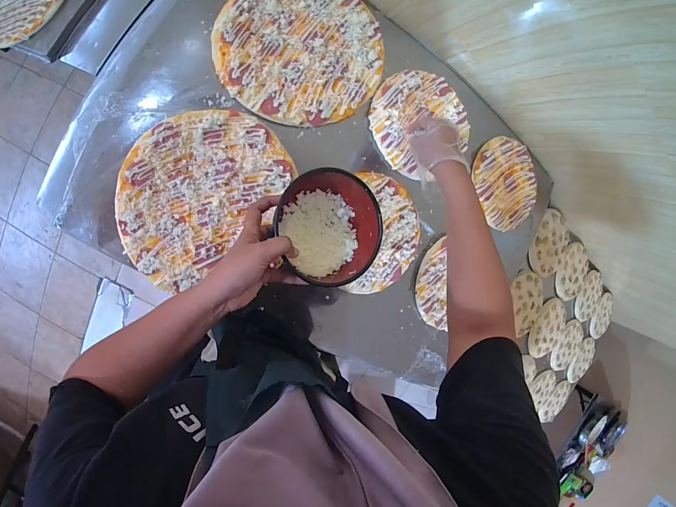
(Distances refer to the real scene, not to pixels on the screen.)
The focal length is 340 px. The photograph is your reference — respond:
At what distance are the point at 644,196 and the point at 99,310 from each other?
1.778 meters

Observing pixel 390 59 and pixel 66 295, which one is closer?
pixel 390 59

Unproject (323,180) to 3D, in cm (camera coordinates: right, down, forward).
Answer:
(-1.9, -9.9, 45.4)

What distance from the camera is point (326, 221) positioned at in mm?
463

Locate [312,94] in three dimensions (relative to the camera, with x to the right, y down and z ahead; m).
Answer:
(-0.039, -0.246, 0.485)

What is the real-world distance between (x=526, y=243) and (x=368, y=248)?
48.4 centimetres

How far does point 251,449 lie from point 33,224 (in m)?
1.375

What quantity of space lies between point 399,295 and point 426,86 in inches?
15.75

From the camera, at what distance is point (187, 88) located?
43.6 cm

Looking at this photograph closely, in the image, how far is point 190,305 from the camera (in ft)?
1.064

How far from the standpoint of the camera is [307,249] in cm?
43.7

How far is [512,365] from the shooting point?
0.313 meters

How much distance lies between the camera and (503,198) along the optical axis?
0.655 m

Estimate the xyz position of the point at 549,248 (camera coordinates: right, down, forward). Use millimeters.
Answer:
(608, -21, 842)

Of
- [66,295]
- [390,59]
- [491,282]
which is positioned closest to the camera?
[491,282]

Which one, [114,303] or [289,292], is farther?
[114,303]

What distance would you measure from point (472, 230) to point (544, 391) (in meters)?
0.982

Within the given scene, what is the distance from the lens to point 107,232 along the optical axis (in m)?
0.423

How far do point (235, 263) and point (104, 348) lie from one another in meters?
0.173

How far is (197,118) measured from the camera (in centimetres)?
43.1

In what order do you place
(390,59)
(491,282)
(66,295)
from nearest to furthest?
1. (491,282)
2. (390,59)
3. (66,295)

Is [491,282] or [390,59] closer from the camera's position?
[491,282]

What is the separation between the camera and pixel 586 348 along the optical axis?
106.1 centimetres
